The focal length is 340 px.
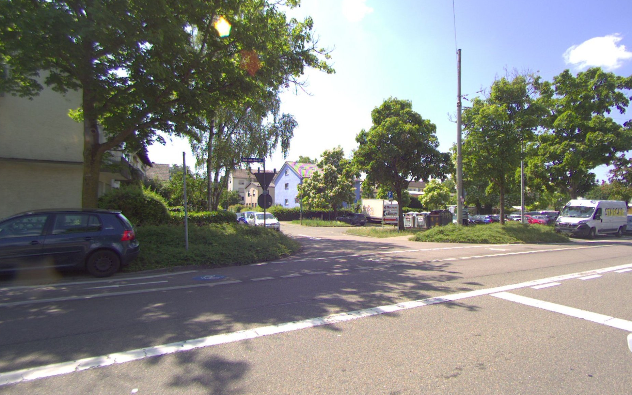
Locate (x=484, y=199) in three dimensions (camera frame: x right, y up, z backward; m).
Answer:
(31.01, -0.34, -61.46)

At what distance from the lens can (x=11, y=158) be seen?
13.5 m

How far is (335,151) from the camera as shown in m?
43.5

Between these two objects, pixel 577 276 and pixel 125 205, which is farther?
pixel 125 205

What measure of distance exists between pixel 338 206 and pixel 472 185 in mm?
24546

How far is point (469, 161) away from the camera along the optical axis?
848 inches

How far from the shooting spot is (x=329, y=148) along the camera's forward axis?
43039 millimetres

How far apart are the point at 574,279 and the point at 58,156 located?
62.8ft

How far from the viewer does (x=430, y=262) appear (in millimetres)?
9297

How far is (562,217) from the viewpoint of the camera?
2206 centimetres

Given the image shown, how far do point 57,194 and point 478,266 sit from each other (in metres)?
17.1

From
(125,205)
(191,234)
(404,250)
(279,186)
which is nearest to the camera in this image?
(191,234)

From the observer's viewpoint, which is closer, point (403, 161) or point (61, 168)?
point (61, 168)

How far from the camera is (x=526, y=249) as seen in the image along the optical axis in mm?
12565

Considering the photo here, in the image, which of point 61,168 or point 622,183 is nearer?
point 61,168

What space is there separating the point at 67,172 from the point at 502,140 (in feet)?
78.4

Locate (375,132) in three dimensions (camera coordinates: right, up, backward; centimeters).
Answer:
(405, 425, -2291)

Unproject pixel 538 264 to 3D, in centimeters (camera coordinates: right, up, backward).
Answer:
(608, -175, -907)

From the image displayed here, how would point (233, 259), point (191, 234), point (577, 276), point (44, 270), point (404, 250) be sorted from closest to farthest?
point (577, 276), point (44, 270), point (233, 259), point (191, 234), point (404, 250)

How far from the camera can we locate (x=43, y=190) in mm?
14875

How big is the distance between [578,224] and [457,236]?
991 cm

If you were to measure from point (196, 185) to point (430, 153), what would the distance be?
17556 millimetres

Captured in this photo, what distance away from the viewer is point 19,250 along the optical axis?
6.99 m
